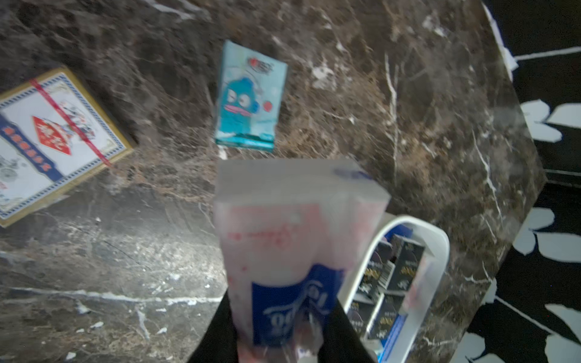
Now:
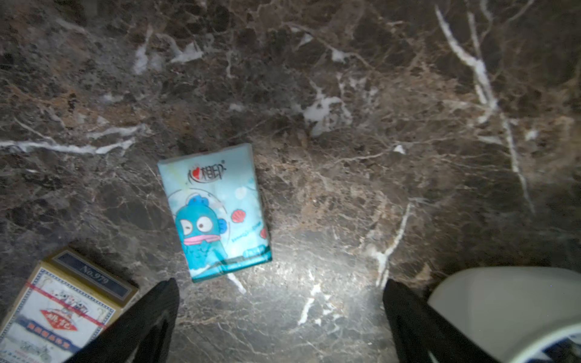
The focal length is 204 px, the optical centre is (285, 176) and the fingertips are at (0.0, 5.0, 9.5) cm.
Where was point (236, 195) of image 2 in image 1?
[272, 91]
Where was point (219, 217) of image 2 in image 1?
[256, 100]
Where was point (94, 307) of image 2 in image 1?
[103, 136]
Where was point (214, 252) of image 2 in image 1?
[242, 124]
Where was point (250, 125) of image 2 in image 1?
[280, 57]
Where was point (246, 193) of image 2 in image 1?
[277, 93]
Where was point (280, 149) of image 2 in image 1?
[292, 85]
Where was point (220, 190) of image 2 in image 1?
[263, 82]
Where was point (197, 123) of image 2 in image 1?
[246, 34]
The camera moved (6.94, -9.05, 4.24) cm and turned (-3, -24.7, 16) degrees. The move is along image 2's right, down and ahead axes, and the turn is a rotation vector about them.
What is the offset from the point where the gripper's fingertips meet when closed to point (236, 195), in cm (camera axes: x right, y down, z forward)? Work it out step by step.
In image 1: (272, 91)
Lens distortion: small
With the camera's turn undone = (272, 91) rotated by (3, 24.7, -16) degrees = (336, 69)
Parallax in y = 69 - 195 = -126 px
Pixels from centre = 69 - 176 = -107 px
Depth = (focal length · move down - pixels from centre · move ahead) / parallax = (204 · (-9.05) - (-107) · 4.24) / (-126) = (-1846.2 - (-453.68)) / (-126) = -1392.52 / (-126) = 11.1 cm
Right of the camera = (x - centre x) · depth / focal length = (236 - 285) · 11.1 / 204 = -2.7 cm
Down from the camera = (y - centre y) · depth / focal length = (195 - 176) · 11.1 / 204 = 1.0 cm
From the fingertips = (right, down, depth) - fingertips = (-2.7, 1.0, 11.1) - (0.0, 5.0, 9.5) = (-2.7, -4.0, 1.6) cm
Would the fingertips close on that exact spot? no
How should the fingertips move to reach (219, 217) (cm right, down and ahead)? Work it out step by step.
In image 1: (256, 100)
Lens distortion: small
With the camera's turn undone = (256, 100) rotated by (3, 24.7, -16) degrees = (322, 86)
Parallax in y = 86 - 217 = -131 px
Pixels from centre = 86 - 176 = -90 px
Depth = (focal length · move down - pixels from centre · move ahead) / parallax = (204 · (-9.05) - (-90) · 4.24) / (-131) = (-1846.2 - (-381.6)) / (-131) = -1464.6 / (-131) = 11.2 cm
Right of the camera ≈ -3.6 cm
Down from the camera ≈ 2.1 cm
From the fingertips = (right, down, depth) - fingertips = (-3.6, 2.1, 11.2) - (0.0, 5.0, 9.5) = (-3.6, -2.9, 1.7) cm
Would the fingertips close on that exact spot? no
